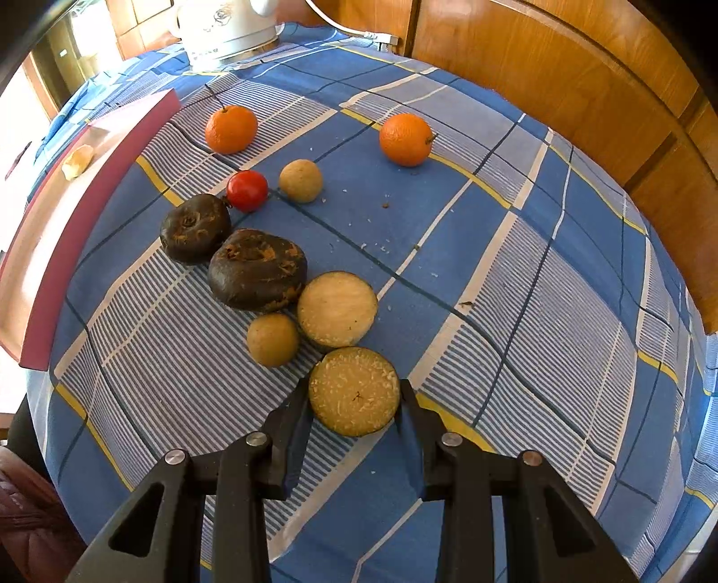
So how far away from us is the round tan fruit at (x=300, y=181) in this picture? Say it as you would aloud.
six inches

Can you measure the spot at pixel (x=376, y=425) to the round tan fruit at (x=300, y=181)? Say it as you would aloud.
five inches

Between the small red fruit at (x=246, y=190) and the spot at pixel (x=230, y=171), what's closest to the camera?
the small red fruit at (x=246, y=190)

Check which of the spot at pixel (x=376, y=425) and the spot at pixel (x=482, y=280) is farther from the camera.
the spot at pixel (x=482, y=280)

